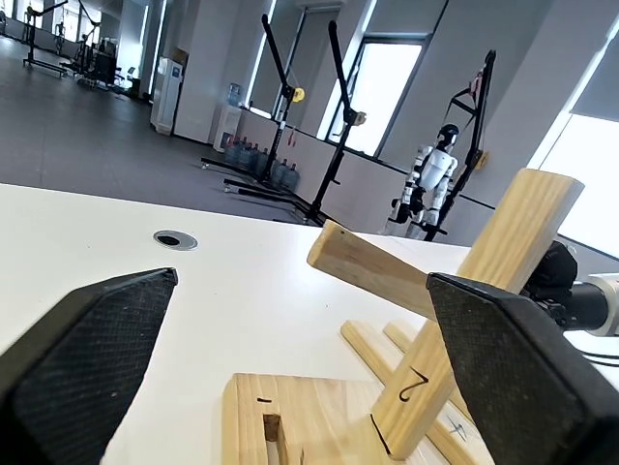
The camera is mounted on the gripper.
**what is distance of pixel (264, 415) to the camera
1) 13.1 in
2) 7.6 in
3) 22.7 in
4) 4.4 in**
2)

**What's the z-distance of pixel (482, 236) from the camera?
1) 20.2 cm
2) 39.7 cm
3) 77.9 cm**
1)

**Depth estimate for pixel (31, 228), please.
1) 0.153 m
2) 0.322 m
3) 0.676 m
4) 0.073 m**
2)

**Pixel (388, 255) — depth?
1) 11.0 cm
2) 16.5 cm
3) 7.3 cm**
2)

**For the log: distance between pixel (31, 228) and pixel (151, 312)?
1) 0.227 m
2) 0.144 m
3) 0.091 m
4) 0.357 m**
4)

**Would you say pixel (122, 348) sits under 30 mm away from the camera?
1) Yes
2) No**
2)

